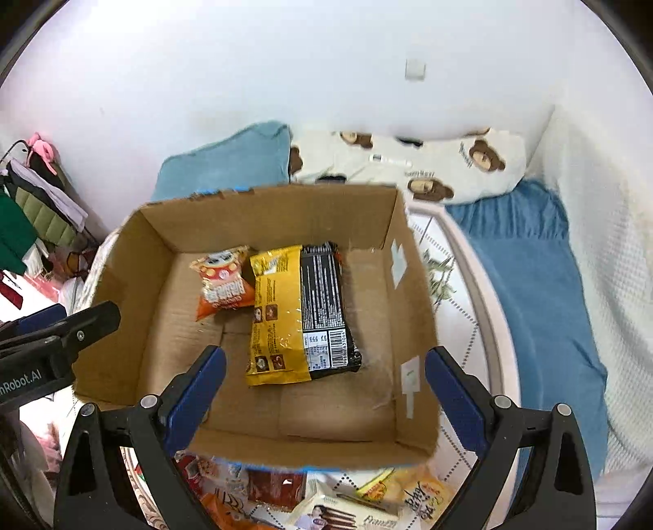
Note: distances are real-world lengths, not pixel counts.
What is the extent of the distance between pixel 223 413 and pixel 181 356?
0.09m

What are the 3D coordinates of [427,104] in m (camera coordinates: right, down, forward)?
(0.411, -0.695, 0.783)

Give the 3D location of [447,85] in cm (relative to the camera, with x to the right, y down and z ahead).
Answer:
(47.6, -75.0, 68.5)

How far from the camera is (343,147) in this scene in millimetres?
900

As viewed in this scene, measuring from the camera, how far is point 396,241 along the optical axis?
0.26 meters

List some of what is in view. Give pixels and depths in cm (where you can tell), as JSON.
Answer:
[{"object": "yellow-and-black snack pack", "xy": [302, 314], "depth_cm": 25.3}, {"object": "orange panda snack bag", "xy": [223, 283], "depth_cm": 26.6}, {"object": "open cardboard box", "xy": [412, 294], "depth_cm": 21.0}, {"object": "blue blanket", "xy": [543, 294]}]

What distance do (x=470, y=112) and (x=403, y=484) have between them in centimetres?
119.4

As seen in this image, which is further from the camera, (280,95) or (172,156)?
(172,156)

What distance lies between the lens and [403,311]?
23.0cm

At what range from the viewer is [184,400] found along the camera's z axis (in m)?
0.07

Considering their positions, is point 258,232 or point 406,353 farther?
point 258,232

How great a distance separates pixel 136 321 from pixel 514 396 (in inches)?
18.79

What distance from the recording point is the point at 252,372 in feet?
0.80

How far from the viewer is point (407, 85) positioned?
727 mm

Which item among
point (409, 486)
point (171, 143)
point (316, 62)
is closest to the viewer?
point (409, 486)

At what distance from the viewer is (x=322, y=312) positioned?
253 mm

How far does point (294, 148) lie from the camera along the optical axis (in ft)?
3.00

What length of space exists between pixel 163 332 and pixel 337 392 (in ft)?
0.75
